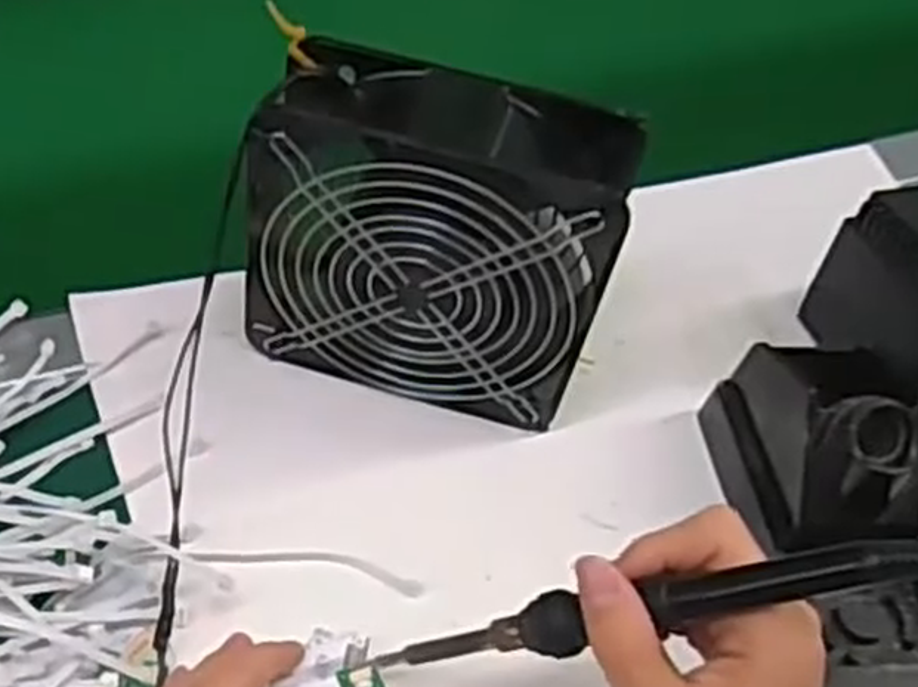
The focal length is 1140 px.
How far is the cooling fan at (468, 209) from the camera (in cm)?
50.7
